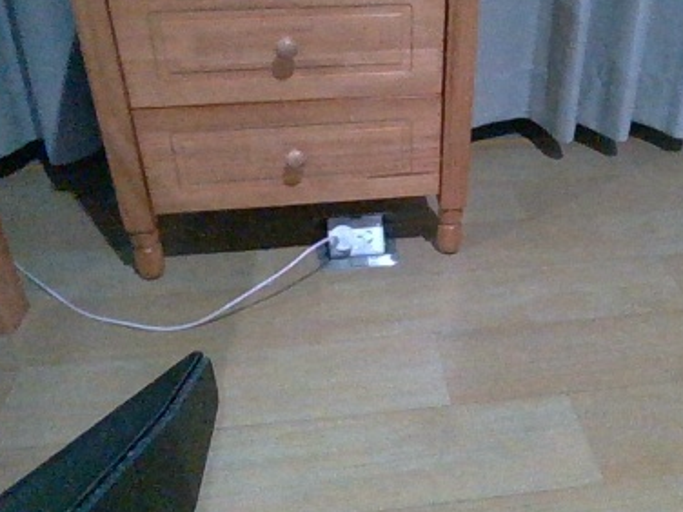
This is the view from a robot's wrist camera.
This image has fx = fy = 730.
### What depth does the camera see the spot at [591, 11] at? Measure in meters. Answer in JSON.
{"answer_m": 1.162}

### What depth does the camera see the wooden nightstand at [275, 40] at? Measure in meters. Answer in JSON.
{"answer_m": 0.825}

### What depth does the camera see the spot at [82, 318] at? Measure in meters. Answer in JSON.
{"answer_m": 0.960}

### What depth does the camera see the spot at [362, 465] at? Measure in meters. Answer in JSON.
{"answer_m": 0.737}

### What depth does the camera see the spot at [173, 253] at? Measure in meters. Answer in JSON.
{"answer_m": 1.078}

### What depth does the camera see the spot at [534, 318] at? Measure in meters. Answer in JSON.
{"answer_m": 0.911}

